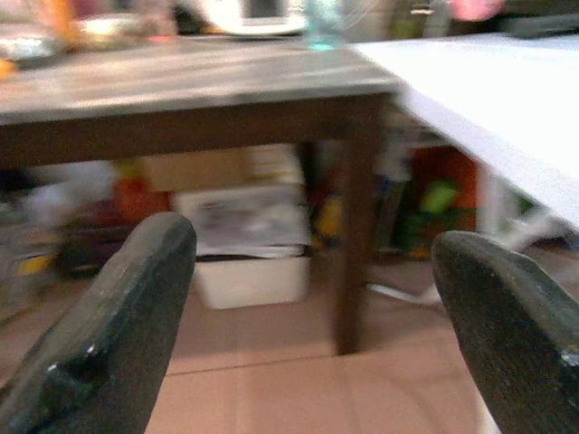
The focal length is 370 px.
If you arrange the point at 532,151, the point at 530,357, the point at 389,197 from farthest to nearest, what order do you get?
the point at 389,197, the point at 532,151, the point at 530,357

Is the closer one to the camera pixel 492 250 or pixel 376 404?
pixel 492 250

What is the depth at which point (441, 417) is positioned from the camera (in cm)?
80.8

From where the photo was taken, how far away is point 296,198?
1.066 m

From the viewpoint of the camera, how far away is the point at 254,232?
956mm

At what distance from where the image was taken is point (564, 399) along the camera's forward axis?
0.203 ft

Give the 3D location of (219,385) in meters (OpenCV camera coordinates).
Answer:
(-0.175, 0.414, 0.890)

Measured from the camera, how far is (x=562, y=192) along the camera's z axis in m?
0.301

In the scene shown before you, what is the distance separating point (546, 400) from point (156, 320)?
0.073 metres

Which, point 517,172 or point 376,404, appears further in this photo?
point 376,404

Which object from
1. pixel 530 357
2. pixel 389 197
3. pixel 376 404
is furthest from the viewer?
pixel 389 197

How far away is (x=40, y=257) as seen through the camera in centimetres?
102.5

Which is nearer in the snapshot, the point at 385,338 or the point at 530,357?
the point at 530,357

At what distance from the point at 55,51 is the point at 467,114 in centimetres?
75.2

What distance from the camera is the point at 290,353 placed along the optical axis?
3.107ft

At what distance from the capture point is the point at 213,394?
874 millimetres

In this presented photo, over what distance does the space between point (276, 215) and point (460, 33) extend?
61.3 cm

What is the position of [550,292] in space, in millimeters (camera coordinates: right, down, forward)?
(49, 14, 68)

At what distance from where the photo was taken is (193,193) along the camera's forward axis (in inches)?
42.75

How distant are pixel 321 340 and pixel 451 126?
0.699 metres

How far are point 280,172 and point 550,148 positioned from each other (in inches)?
34.32

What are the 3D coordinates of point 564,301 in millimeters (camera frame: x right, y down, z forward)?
(50, 16, 67)

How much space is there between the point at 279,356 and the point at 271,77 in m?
0.700
